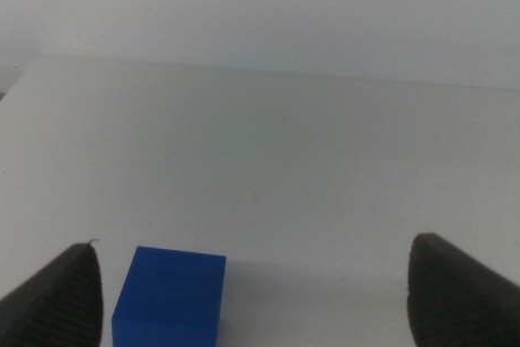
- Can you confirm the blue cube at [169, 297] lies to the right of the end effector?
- No
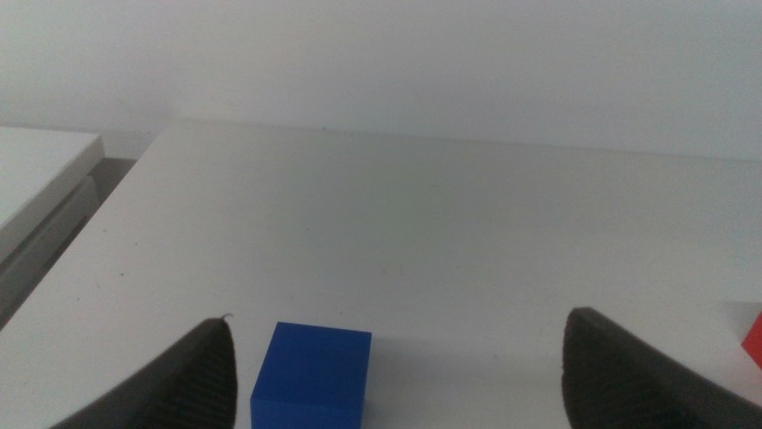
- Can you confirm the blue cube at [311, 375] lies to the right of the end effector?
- No
